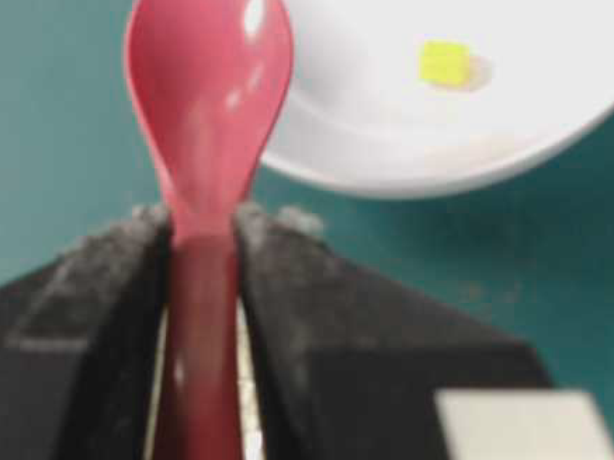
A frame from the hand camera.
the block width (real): 17 millimetres
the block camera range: 298 millimetres
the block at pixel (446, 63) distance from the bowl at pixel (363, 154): 41 millimetres
